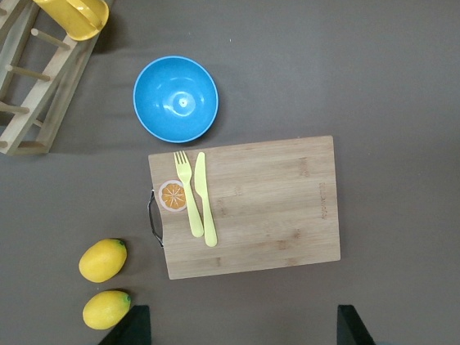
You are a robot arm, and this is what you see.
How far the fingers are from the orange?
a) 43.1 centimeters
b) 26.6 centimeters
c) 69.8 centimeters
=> a
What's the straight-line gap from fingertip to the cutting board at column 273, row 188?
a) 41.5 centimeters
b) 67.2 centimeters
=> a
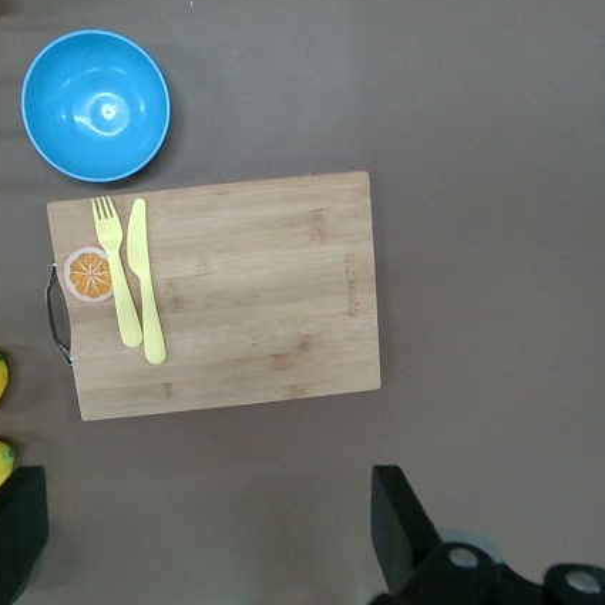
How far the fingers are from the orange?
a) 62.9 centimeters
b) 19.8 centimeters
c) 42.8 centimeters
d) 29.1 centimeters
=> c
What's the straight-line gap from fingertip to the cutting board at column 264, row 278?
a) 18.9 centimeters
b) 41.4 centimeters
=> b
